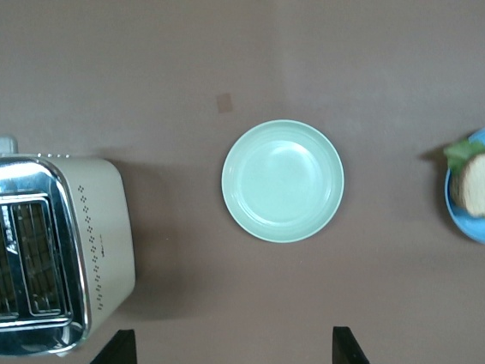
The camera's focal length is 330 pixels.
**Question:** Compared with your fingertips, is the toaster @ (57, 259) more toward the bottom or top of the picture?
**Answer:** Top

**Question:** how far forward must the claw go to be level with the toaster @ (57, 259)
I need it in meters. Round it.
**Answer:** 0.24 m

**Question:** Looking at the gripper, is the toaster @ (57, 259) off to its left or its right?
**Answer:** Left

